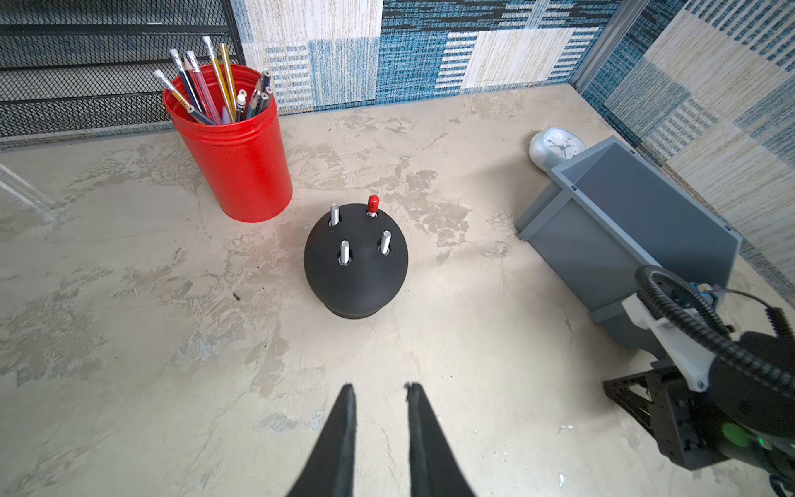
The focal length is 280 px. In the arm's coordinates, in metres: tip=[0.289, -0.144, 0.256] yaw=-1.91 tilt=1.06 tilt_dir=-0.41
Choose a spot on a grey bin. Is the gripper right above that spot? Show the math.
Grey bin: pixel (584, 223)
Where the gripper would land: (357, 425)
Gap right in the image ≈ 0.274 m
Gap up in the image ≈ 0.201 m
Image right, in the arm's axes = (cos(yaw), sin(yaw)) = (cos(-1.91), sin(-1.91)) = (-0.333, -0.943)
Image up, in the arm's axes = (-sin(yaw), cos(yaw)) = (0.943, -0.333)
Move = gap right · image right + gap up · image up = 0.274 · (-0.333, -0.943) + 0.201 · (0.943, -0.333) = (0.098, -0.325) m
Target = tip + move = (0.289, -0.144) + (0.098, -0.325) = (0.387, -0.469) m
Distance to move = √(0.098² + (-0.325)²) = 0.339 m
Lined up (within 0.02 m)? 0.339 ≥ 0.02, so no
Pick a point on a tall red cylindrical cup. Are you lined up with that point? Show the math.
Tall red cylindrical cup: pixel (238, 152)
Where the gripper would land: (357, 425)
Gap right in the image ≈ -0.142 m
Gap up in the image ≈ 0.228 m
Image right, in the arm's axes = (cos(yaw), sin(yaw)) = (cos(-1.91), sin(-1.91)) = (-0.333, -0.943)
Image up, in the arm's axes = (-sin(yaw), cos(yaw)) = (0.943, -0.333)
Move = gap right · image right + gap up · image up = -0.142 · (-0.333, -0.943) + 0.228 · (0.943, -0.333) = (0.262, 0.058) m
Target = tip + move = (0.289, -0.144) + (0.262, 0.058) = (0.551, -0.086) m
Distance to move = √(0.262² + 0.058²) = 0.268 m
Lined up (within 0.02 m)? 0.268 ≥ 0.02, so no
